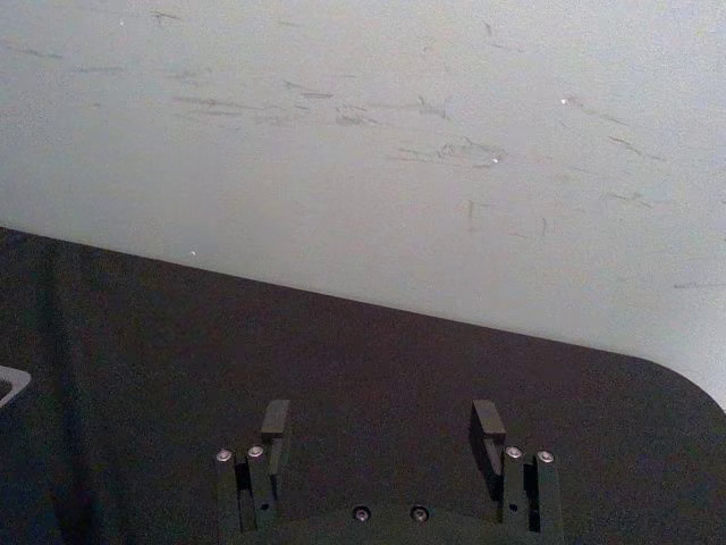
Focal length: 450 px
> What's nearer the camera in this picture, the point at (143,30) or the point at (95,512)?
point at (95,512)
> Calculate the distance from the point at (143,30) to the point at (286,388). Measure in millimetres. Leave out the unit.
302
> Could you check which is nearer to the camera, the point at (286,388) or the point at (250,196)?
point at (286,388)
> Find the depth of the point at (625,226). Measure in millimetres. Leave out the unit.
363
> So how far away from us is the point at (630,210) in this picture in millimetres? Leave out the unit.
357
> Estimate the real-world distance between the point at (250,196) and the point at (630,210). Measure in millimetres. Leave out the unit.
321
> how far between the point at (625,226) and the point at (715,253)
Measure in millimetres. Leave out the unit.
77
